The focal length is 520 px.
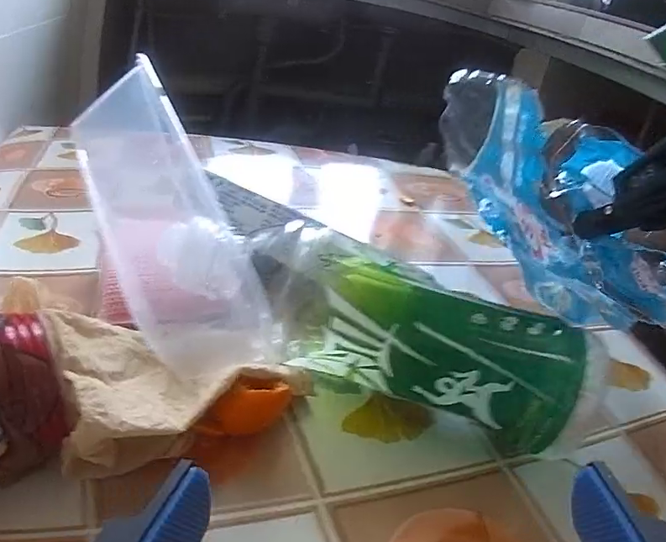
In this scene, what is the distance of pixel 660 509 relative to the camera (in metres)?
0.225

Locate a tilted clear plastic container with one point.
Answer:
(167, 225)

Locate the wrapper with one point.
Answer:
(520, 208)

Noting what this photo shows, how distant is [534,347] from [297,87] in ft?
4.885

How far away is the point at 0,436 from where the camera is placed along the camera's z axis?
163 mm

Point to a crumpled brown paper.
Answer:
[133, 376]

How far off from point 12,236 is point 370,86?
139.0 centimetres

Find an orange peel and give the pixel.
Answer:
[251, 402]

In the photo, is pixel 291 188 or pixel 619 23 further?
pixel 619 23

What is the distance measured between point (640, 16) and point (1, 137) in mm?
1362

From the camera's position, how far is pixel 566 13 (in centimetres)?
91.5

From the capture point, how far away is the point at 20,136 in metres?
0.566

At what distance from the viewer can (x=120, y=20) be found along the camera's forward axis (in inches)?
49.52

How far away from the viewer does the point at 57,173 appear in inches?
18.62

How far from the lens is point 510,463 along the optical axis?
247mm

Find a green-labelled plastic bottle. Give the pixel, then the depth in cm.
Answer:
(453,360), 23.0 cm

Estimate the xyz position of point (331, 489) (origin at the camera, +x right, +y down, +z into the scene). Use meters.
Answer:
(-0.002, 0.098, 0.219)

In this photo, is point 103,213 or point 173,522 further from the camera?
point 103,213

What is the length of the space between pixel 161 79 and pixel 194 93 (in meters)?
0.127

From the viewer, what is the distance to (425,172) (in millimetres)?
640

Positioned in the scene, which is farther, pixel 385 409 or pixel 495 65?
pixel 495 65

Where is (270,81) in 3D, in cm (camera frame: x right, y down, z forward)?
(-20.6, -60.2, 154.7)
